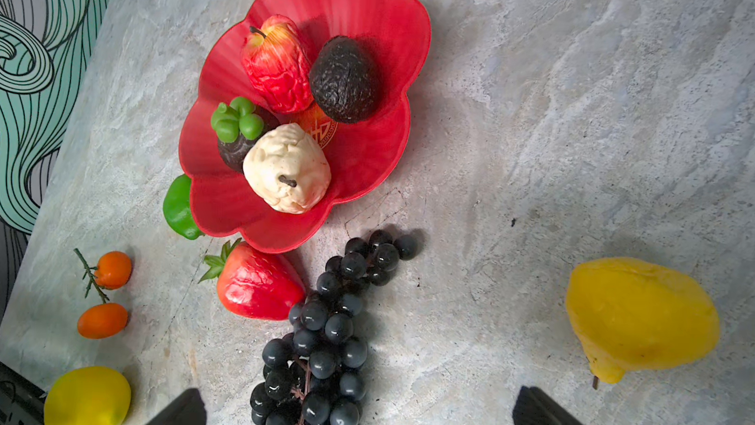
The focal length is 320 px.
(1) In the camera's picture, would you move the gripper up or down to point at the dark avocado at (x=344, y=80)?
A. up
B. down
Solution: A. up
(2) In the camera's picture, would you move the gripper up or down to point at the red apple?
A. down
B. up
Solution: B. up
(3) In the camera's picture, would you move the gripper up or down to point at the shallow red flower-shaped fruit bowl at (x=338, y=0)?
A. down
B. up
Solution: B. up
